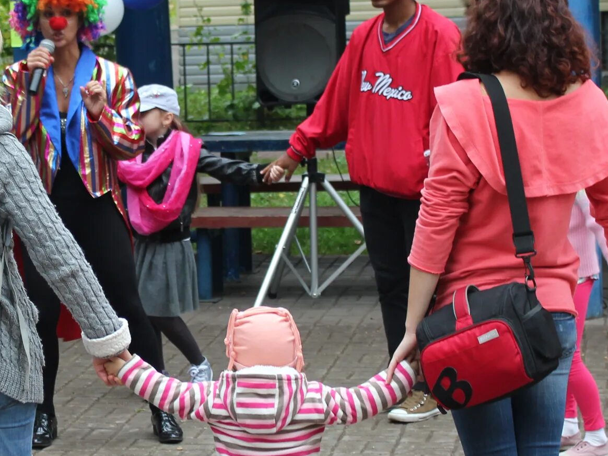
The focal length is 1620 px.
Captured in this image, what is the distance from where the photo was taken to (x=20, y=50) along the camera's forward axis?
8.10 meters

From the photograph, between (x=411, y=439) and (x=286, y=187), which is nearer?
(x=411, y=439)

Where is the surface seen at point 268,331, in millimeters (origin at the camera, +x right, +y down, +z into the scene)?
(-86, 253, 3976)

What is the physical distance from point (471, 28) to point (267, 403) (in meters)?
1.07

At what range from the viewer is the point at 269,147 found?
11691 mm

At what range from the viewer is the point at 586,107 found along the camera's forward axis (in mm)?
4113

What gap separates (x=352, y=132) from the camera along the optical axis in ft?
22.5

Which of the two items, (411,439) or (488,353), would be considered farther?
(411,439)

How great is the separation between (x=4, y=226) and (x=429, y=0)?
21.2 metres

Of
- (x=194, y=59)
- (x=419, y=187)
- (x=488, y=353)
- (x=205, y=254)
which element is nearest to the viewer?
(x=488, y=353)

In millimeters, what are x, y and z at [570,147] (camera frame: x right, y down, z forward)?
(650, -198, 4067)

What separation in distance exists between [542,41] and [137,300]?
3.08m

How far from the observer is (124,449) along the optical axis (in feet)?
22.5

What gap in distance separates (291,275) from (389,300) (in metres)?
5.14

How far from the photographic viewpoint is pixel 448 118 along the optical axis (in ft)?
13.1

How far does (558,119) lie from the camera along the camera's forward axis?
4069mm

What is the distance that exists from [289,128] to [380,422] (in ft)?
28.8

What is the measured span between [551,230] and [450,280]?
0.91 ft

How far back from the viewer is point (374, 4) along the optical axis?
671 centimetres

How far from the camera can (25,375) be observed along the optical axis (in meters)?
3.96

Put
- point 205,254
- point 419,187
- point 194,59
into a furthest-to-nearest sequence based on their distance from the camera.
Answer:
point 194,59 → point 205,254 → point 419,187

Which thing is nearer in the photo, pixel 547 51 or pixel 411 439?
pixel 547 51

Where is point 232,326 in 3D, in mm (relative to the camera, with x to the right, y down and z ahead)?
(-177, 244, 4025)
